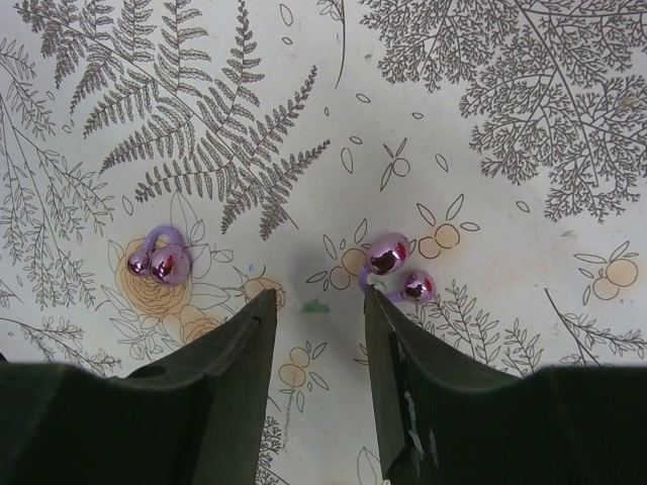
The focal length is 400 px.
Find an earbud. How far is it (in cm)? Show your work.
Position in the image: (167, 265)
Edge pixels: (154, 279), (172, 227)
Span in the image = sqrt((172 - 154)**2 + (279 - 227)**2) = 55 px
Real span ~ 2.4 cm
Distance = focal length * real span / span in the image = 400 * 2.4 / 55 = 17.5 cm
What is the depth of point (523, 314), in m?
0.150
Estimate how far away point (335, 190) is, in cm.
15.9
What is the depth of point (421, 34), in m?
0.140
